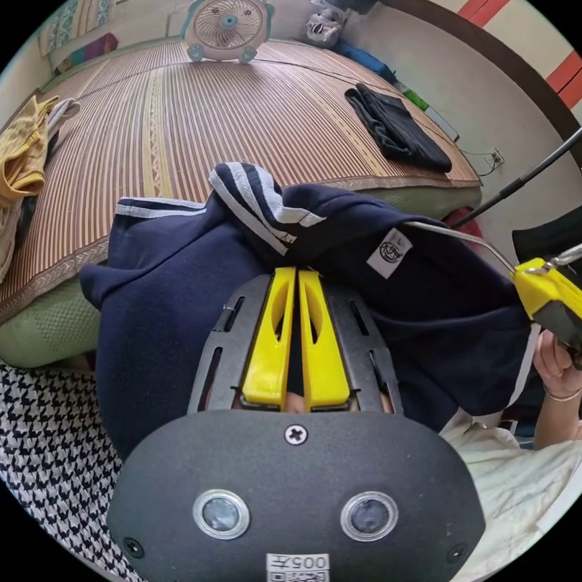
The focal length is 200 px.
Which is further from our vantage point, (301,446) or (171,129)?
(171,129)

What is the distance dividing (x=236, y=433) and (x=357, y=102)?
93.0 cm

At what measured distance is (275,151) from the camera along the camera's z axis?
1.244 feet

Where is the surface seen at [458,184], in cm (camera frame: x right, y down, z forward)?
(79.4, -49.8, 66.5)

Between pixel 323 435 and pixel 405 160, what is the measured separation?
2.414 feet

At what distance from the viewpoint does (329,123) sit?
47.0cm

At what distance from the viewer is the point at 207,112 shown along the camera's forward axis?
0.356 meters

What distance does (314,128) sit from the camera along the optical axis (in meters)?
0.441

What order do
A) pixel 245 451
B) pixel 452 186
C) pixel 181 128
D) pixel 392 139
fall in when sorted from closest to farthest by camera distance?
pixel 245 451
pixel 181 128
pixel 392 139
pixel 452 186

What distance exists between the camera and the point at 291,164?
14.94 inches

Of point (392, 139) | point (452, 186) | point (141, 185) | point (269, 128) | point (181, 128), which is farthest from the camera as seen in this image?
point (452, 186)

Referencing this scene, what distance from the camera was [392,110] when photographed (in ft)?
1.815

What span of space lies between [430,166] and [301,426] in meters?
0.877

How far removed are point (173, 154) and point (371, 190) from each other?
0.456 m

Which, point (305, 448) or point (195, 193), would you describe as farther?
point (195, 193)

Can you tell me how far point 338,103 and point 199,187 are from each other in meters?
0.642

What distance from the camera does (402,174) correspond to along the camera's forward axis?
1.624 feet

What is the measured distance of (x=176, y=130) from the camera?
1.047ft

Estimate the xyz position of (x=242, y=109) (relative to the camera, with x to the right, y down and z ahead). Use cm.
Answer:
(-13.5, -47.4, 39.1)

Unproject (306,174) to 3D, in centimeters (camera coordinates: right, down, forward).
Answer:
(3.0, -24.5, 38.3)

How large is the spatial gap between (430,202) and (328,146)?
44.9cm

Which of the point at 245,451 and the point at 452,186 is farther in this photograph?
the point at 452,186

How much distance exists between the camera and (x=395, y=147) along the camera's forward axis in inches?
18.25
